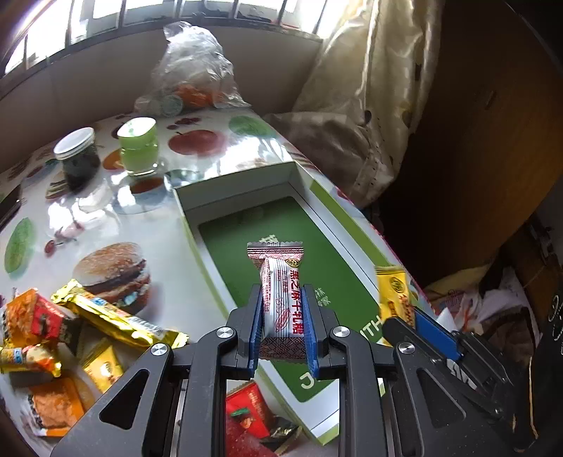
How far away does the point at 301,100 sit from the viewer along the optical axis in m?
0.567

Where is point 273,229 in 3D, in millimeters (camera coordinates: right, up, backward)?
(-6, 7, -225)

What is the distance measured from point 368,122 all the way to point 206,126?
0.398 m

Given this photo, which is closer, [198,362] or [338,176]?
[198,362]

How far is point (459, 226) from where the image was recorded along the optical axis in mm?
613

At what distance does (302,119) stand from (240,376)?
0.611m

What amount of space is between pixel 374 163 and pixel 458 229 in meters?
0.459

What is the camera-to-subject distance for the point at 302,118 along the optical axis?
0.542 meters

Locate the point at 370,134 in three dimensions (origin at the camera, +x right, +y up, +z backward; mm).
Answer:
(240, 271, -494)

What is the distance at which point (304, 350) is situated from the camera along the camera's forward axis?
94 millimetres

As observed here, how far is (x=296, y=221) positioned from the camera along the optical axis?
237mm

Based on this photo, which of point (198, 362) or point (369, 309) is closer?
point (198, 362)

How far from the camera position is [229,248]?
0.200m

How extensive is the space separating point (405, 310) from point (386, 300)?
0.65 inches

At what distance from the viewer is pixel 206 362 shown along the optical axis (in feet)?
0.201

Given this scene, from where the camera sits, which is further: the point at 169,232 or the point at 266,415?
the point at 169,232

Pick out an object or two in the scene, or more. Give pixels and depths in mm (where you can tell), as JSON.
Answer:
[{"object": "dark jar", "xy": [76, 158]}, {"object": "curtain", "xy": [369, 105], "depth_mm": 447}, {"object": "green box", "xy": [234, 263], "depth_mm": 192}, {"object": "green jar", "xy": [139, 146], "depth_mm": 203}, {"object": "red-and-white candy packet", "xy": [280, 298], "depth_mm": 106}, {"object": "plastic bag", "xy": [194, 70], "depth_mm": 286}]

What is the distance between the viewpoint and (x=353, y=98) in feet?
1.733
